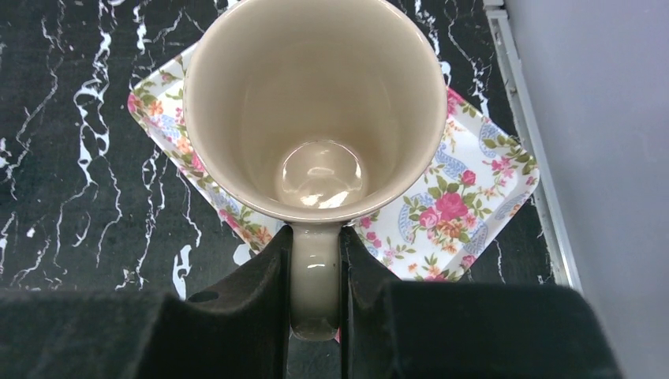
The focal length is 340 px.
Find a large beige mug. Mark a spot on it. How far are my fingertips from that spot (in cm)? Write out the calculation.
Where the fingertips would meet: pixel (317, 233), depth ~ 14.9 cm
Large beige mug: pixel (314, 94), depth ~ 16.1 cm
Ahead = object depth - fingertip depth = 16.1 - 14.9 = 1.2 cm
Right of the fingertips ~ -0.2 cm
Down from the fingertips ~ -6.4 cm
Total distance = sqrt(ahead**2 + right**2 + down**2) = sqrt(1.2**2 + (-0.2)**2 + (-6.4)**2) = 6.5 cm
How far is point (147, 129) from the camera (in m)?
0.276
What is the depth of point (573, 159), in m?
0.300
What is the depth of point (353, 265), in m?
0.097
